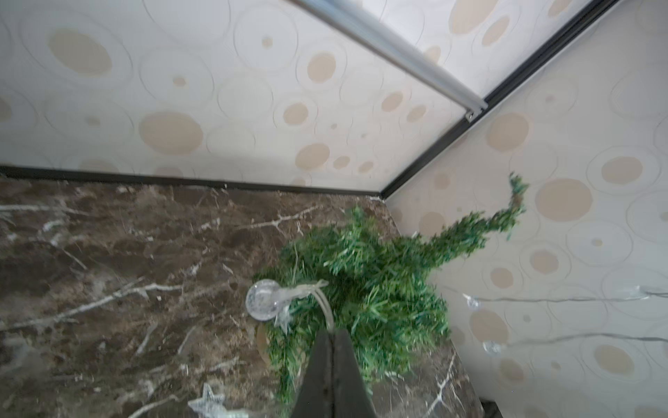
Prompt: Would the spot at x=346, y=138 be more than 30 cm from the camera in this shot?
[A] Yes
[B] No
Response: A

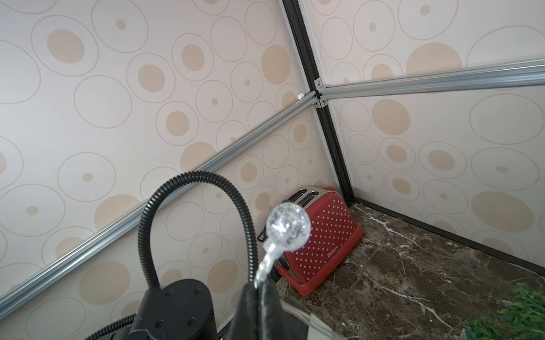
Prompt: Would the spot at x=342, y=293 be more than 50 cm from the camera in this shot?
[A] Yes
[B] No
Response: A

